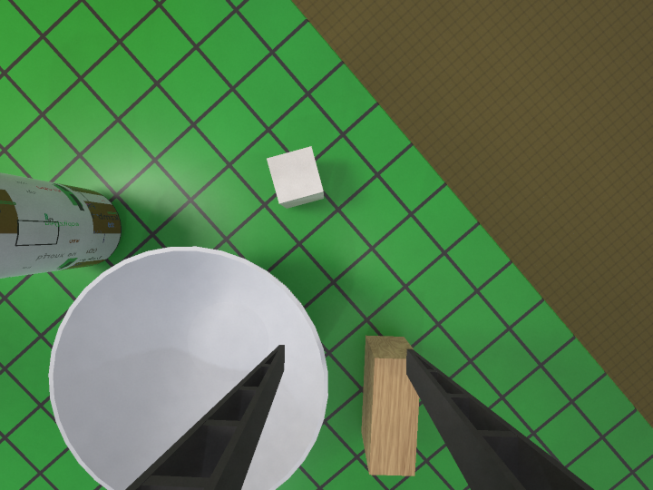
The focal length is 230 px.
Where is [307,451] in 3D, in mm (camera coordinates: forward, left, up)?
(166, 13, -146)

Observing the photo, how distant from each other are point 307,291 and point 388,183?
5.18 inches

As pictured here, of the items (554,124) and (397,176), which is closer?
(397,176)

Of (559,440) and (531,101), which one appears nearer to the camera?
(559,440)

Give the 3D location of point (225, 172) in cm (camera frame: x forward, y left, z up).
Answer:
(22.5, 9.7, 6.9)

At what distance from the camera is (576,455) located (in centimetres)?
24.0

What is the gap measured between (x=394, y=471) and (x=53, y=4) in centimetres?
51.4

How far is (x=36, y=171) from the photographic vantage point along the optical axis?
22.4 cm

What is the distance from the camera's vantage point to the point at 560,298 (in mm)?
871

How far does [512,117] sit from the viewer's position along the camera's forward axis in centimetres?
83.9

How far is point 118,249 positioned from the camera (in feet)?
0.75

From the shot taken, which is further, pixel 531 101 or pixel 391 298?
pixel 531 101

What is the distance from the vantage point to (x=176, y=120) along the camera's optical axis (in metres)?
0.22

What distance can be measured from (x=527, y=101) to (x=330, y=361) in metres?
1.12

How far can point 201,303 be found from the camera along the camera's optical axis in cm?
22.5

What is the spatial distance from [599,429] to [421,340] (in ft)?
0.68

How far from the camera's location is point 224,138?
22.3 centimetres
